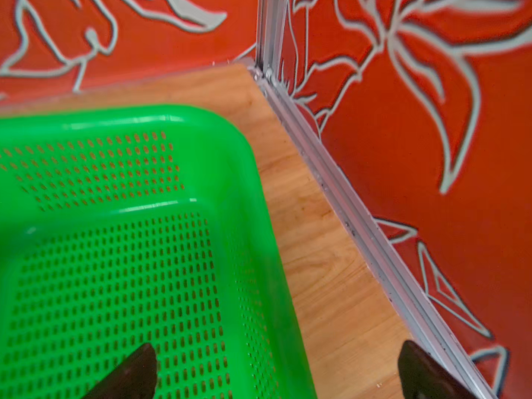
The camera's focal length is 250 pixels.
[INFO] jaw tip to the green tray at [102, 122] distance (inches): 8.9
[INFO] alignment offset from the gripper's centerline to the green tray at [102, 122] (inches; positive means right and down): -5.9, -2.3
